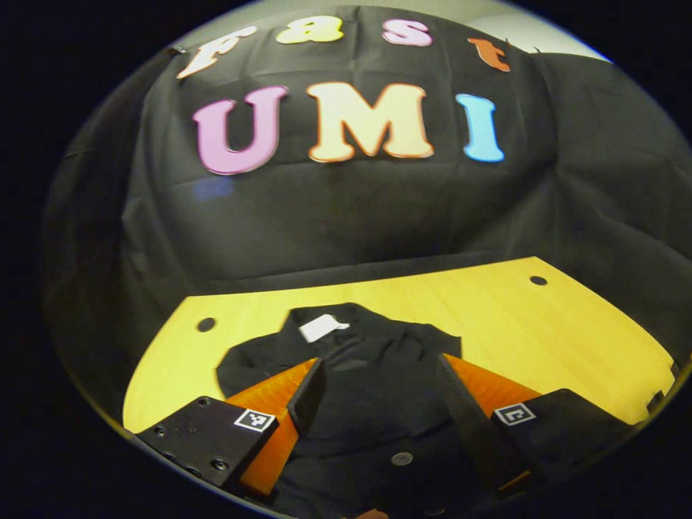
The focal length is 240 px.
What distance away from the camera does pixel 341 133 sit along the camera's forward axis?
1.800 feet

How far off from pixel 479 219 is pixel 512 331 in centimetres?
48.7

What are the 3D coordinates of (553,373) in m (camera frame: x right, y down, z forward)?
(0.301, 0.198, 0.192)

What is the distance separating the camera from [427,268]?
731 mm

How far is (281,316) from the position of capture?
17.54 inches

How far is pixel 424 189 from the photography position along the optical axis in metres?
0.62

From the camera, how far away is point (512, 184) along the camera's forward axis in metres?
0.55

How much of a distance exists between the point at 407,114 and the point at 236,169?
52.7 cm

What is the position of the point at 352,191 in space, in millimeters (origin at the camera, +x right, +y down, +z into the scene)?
(16, -218, 619)

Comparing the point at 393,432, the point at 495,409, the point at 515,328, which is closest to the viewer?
the point at 495,409

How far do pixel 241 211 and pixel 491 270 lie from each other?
0.73 meters

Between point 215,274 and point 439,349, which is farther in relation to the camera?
point 215,274

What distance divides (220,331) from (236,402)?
0.39 m

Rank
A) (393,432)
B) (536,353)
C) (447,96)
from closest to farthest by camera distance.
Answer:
(393,432), (536,353), (447,96)

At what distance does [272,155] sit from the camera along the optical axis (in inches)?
22.25

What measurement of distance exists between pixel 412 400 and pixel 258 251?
0.61 meters

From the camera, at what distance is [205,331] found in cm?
39.6

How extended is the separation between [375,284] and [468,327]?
0.24 m

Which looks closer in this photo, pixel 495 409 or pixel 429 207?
pixel 495 409

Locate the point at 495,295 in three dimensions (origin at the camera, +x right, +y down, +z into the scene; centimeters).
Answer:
(32.1, 9.1, 41.3)

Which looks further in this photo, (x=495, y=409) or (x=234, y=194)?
(x=234, y=194)

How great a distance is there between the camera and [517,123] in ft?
1.43

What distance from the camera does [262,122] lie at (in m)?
0.52
